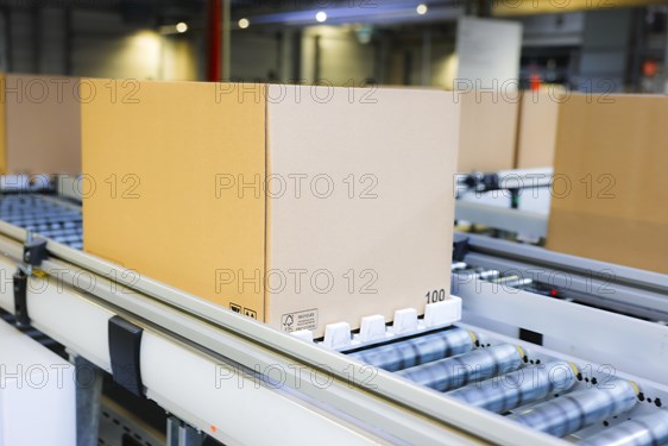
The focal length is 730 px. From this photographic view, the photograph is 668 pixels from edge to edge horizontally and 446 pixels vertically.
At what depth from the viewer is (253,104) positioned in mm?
1182

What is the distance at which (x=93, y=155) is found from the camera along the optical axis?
168cm

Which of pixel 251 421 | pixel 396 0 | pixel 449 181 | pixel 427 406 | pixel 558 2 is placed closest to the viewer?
pixel 427 406

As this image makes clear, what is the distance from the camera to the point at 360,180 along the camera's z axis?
1309mm

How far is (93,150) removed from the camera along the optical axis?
1681mm

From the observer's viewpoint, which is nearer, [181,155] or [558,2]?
[181,155]

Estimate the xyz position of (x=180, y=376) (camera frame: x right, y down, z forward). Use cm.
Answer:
(-29, 28, 134)

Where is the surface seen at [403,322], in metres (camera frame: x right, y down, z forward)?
(0.13, 0.19, 1.41)

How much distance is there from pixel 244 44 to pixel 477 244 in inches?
529

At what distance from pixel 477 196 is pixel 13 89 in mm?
2082

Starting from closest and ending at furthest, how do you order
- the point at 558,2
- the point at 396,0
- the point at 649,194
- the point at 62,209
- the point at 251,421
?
the point at 251,421
the point at 649,194
the point at 62,209
the point at 558,2
the point at 396,0

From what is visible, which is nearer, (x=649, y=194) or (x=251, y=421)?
(x=251, y=421)

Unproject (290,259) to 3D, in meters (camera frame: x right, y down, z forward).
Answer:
(-0.07, 0.06, 1.24)

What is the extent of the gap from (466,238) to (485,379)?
2.50ft

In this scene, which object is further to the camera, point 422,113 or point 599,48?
point 599,48

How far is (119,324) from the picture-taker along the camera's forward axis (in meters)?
1.46

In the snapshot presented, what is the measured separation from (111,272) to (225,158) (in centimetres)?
45

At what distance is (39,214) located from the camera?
105 inches

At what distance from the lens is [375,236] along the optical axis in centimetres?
136

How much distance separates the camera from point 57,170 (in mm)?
3069

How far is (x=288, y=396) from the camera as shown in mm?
1138

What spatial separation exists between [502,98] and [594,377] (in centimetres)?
232

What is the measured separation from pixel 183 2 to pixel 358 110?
13189 millimetres
